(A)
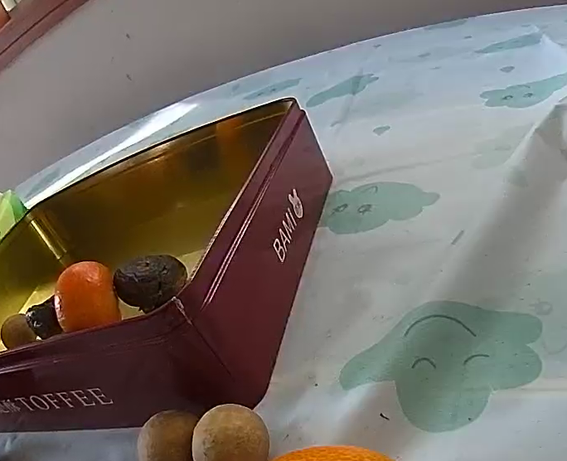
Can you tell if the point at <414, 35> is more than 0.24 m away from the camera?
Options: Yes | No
Yes
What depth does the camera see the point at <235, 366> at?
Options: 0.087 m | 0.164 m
0.164 m
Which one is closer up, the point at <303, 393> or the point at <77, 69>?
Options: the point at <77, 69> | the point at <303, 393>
the point at <303, 393>
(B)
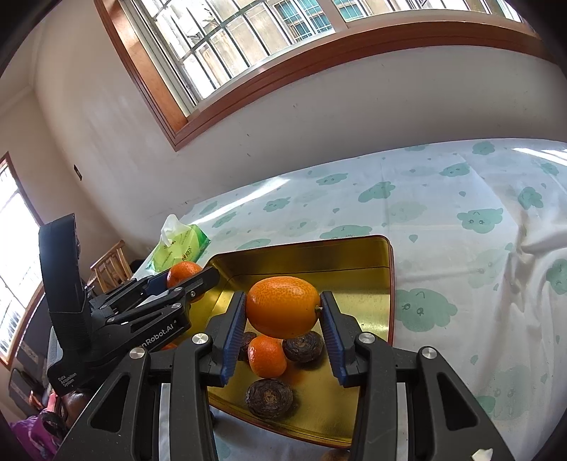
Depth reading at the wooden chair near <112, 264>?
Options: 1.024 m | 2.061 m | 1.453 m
1.024 m
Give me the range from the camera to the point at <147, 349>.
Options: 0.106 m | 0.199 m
0.106 m
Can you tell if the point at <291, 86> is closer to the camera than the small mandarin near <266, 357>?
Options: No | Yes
No
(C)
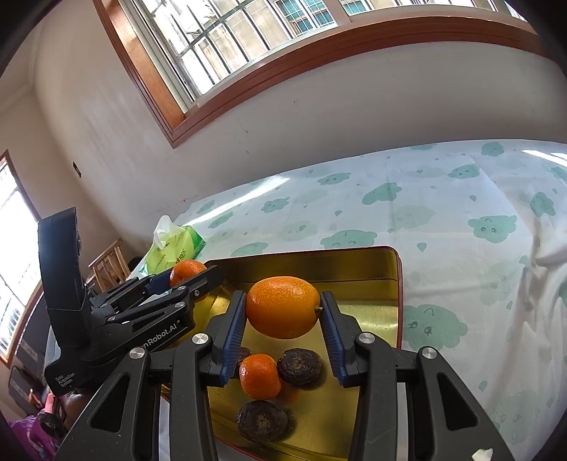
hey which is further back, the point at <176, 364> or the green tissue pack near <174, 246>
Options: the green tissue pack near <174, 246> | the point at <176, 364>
the green tissue pack near <174, 246>
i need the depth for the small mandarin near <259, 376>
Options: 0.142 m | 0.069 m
0.142 m
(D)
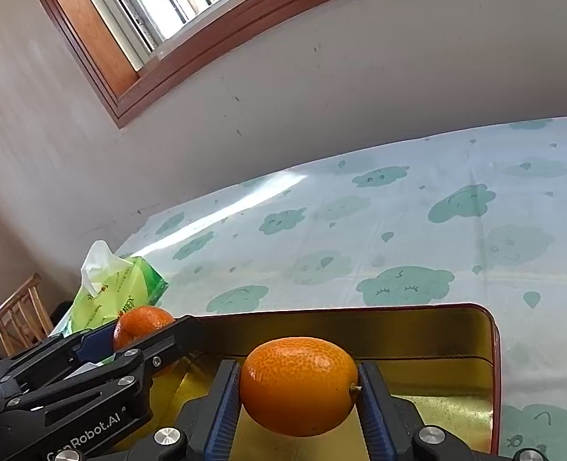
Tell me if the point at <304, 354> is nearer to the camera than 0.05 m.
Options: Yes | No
No
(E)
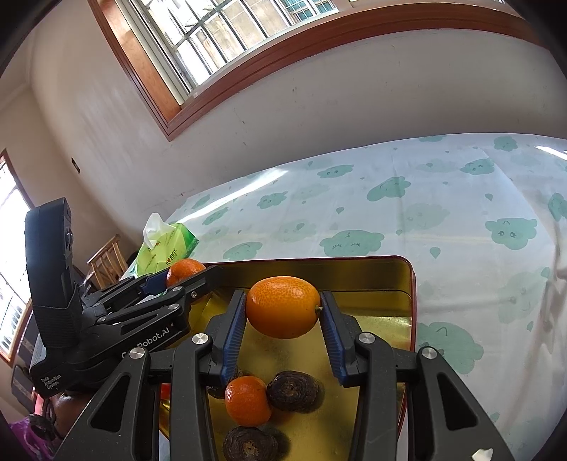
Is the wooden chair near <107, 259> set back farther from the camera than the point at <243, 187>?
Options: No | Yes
Yes
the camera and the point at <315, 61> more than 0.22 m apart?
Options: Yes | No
Yes
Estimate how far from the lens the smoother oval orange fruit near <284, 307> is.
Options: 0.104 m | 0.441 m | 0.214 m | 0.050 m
0.104 m
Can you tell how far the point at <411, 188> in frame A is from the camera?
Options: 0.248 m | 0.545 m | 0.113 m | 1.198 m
0.248 m
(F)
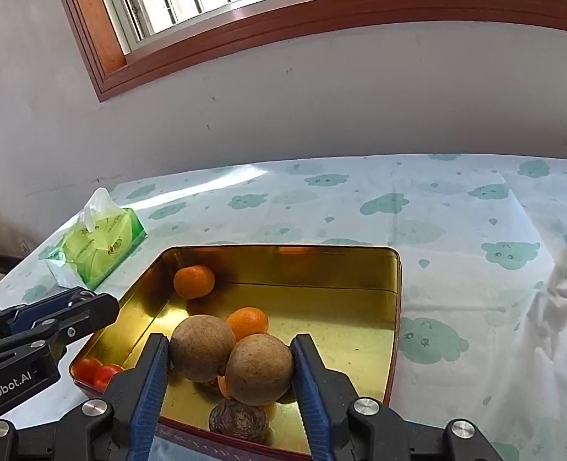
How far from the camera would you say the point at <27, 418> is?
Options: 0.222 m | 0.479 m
0.222 m
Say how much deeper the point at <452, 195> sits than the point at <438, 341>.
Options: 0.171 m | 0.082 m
0.171 m
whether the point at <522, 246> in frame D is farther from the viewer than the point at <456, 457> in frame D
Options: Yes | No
Yes
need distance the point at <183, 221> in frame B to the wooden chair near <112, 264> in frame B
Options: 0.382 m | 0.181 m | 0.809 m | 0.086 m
0.809 m
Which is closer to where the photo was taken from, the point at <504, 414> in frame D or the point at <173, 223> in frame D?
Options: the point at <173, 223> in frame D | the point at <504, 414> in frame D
the point at <504, 414> in frame D
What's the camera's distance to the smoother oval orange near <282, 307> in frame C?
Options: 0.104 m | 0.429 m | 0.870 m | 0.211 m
0.104 m
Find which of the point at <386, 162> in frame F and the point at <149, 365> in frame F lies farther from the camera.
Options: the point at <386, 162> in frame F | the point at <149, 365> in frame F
the point at <386, 162> in frame F
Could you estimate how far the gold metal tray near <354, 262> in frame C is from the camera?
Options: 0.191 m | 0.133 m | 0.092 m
0.191 m
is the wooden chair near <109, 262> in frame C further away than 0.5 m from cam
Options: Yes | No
Yes
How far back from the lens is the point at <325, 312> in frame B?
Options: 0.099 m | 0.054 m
0.099 m
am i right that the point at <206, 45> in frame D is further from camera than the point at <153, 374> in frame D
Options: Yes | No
Yes
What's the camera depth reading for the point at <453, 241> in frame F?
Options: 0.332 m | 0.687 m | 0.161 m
0.332 m
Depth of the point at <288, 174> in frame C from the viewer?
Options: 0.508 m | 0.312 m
0.508 m
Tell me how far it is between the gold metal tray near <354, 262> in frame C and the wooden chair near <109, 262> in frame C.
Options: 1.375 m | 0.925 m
1.375 m
